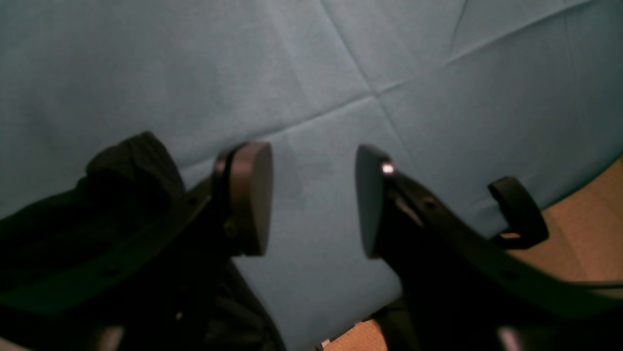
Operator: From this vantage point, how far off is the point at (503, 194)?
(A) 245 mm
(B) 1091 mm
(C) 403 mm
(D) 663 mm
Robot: A
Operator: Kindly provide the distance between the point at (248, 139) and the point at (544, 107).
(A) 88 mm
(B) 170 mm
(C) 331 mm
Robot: C
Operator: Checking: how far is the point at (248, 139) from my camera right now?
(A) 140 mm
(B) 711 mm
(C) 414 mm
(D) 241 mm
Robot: D
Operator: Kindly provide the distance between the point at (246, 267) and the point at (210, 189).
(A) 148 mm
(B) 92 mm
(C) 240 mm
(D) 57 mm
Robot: A
